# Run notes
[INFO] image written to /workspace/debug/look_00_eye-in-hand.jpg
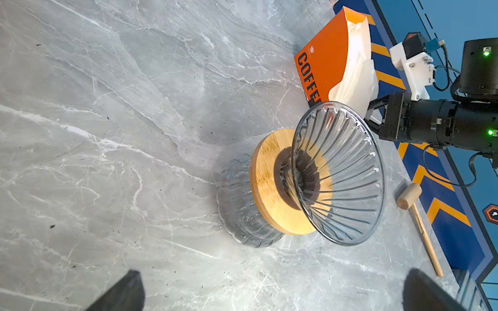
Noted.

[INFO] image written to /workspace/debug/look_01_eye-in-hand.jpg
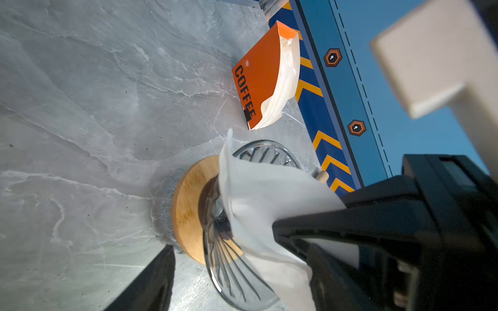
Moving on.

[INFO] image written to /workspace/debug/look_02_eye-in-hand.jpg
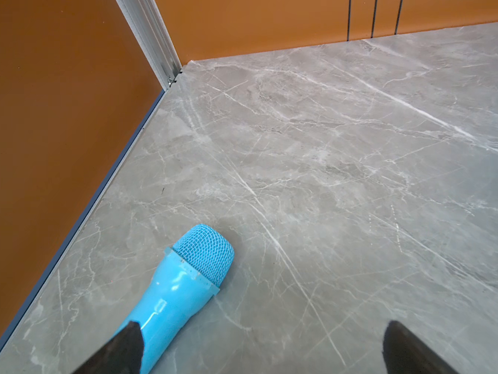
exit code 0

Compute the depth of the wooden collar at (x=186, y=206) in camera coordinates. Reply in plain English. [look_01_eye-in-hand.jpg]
Close to 157 mm.
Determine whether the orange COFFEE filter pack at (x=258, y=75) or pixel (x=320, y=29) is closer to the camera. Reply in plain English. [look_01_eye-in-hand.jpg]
The orange COFFEE filter pack at (x=258, y=75) sits closer.
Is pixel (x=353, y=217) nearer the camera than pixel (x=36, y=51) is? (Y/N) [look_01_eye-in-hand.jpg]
Y
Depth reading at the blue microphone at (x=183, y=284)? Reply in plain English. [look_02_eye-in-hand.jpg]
Roughly 168 mm from the viewpoint.
